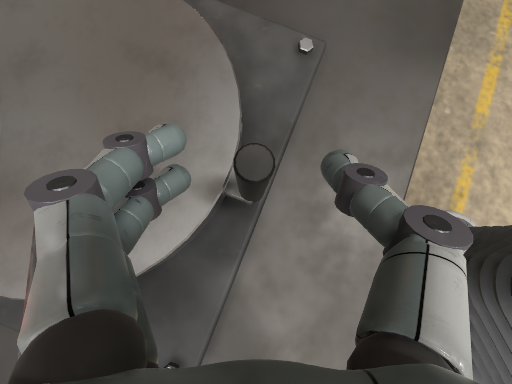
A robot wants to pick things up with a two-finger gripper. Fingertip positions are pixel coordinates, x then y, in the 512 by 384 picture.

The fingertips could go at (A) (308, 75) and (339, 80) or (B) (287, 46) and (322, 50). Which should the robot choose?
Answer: B

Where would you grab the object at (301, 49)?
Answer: [[287, 42], [322, 53]]

